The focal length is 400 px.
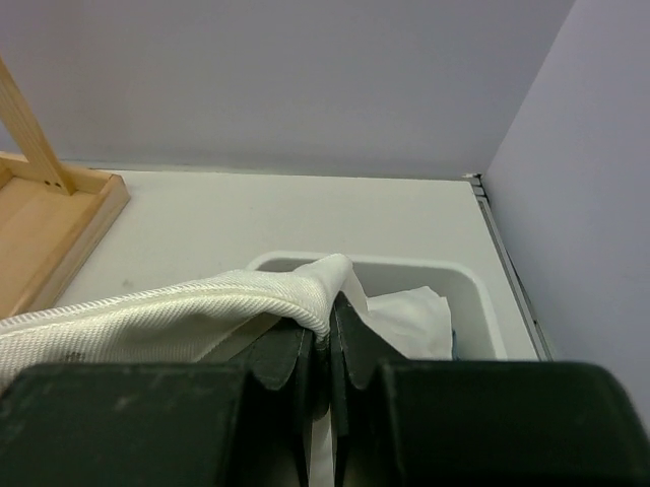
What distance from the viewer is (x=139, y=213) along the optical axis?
71.0 cm

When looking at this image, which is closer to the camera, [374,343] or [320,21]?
[374,343]

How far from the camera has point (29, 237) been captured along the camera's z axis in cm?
64.8

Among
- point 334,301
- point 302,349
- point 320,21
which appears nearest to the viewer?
point 302,349

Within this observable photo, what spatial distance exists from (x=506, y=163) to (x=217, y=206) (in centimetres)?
56.5

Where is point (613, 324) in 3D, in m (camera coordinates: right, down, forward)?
(0.384, 0.108, 0.521)

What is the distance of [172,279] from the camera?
2.067 ft

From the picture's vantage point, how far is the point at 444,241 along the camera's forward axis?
72.8 cm

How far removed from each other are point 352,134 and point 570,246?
421mm

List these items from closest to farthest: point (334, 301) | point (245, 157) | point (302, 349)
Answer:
1. point (302, 349)
2. point (334, 301)
3. point (245, 157)

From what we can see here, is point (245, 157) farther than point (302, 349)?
Yes

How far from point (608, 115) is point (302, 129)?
0.486 meters

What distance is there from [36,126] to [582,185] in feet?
2.714

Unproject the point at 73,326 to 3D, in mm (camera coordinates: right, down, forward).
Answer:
(-58, 20, 92)

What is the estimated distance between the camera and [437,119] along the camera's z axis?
756 mm

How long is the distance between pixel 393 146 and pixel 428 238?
206mm

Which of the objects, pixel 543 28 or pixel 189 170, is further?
pixel 189 170

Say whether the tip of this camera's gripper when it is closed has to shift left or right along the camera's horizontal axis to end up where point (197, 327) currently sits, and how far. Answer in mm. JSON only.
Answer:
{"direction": "left", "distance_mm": 29}

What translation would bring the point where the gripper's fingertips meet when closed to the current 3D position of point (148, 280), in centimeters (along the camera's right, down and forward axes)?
(-27.0, 4.2, 47.6)

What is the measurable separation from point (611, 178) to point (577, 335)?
0.760 ft

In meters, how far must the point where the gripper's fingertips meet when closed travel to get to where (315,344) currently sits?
0.050

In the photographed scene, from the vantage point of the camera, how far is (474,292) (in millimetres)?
464

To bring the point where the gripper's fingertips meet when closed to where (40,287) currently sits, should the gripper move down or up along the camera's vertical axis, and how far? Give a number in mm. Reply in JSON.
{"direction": "down", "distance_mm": 45}

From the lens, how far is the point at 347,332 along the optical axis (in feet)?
0.321

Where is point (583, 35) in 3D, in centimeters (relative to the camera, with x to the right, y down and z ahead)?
(38.5, -30.7, 58.4)

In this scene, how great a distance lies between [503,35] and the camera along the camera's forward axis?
636 mm

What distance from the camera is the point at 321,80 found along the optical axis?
68.6cm
